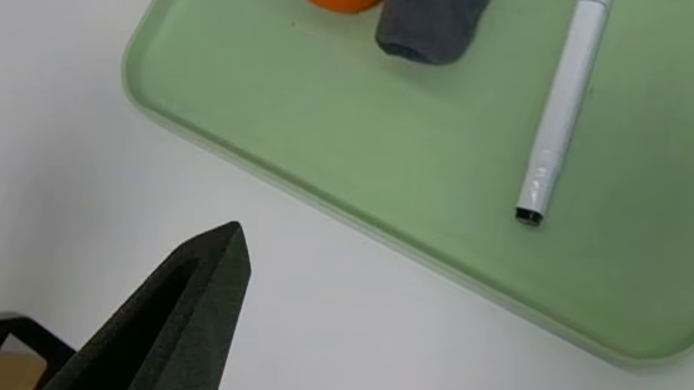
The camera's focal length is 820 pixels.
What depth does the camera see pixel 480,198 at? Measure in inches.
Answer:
~16.4 in.
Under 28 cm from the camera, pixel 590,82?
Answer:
No.
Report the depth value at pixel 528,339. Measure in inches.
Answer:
~15.1 in.
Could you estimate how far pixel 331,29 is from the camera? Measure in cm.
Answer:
~48.7 cm.
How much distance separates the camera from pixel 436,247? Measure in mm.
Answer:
~419 mm.
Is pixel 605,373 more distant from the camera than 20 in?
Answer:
No.
